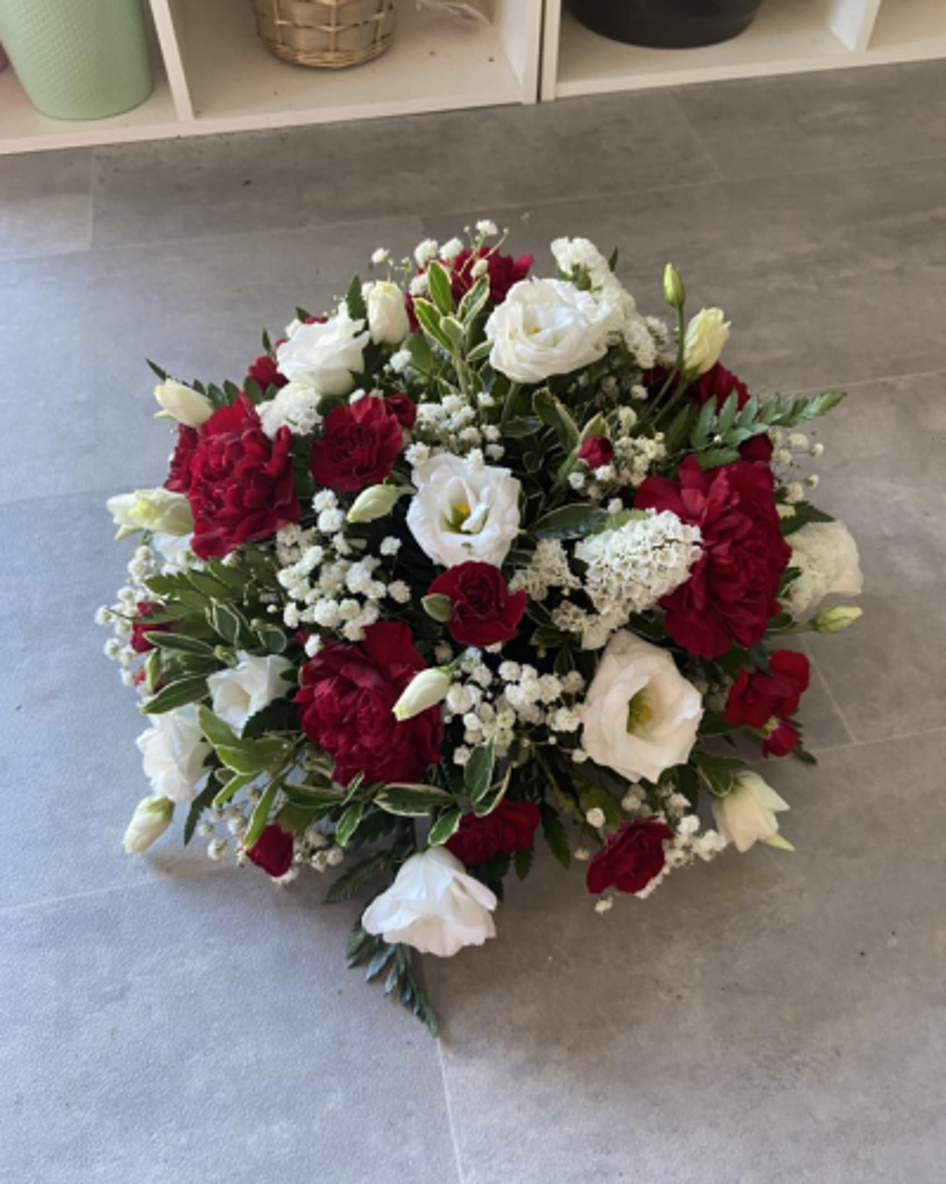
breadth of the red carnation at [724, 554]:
78 mm
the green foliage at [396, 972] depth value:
814 mm
